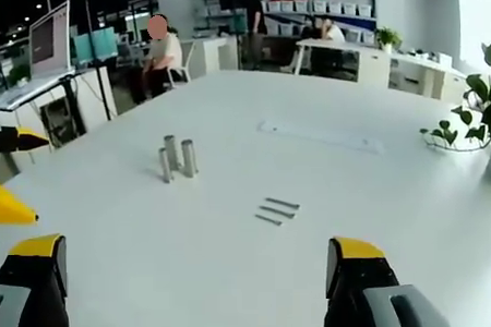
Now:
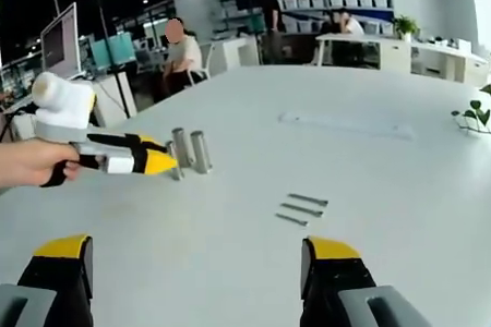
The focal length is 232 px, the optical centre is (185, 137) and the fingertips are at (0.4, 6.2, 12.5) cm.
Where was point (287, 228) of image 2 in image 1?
[265, 228]
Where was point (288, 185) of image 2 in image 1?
[265, 190]
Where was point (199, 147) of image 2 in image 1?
[188, 154]
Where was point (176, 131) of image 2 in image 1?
[167, 138]
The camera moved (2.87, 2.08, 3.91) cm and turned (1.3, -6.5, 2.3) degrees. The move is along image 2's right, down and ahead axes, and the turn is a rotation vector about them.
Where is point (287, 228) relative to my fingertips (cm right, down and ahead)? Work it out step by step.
Same point in image 1: (265, 228)
Lens distortion: too large to triangulate
Depth by eye ≈ 22.0 cm
Right of the camera ≈ 11.0 cm
Down from the camera ≈ 9.8 cm
From the fingertips = (right, down, depth) − fingertips = (11.0, 9.8, 22.0) − (0.4, 6.2, 12.5) = (10.6, 3.6, 9.5) cm
Between the fingers? no
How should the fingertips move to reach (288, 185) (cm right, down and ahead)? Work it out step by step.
Same point in image 1: (265, 190)
Lens distortion: too large to triangulate
Depth by eye ≈ 28.0 cm
Right of the camera ≈ 13.5 cm
Down from the camera ≈ 6.3 cm
From the fingertips = (right, down, depth) − fingertips = (13.5, 6.3, 28.0) − (0.4, 6.2, 12.5) = (13.1, 0.1, 15.5) cm
Between the fingers? no
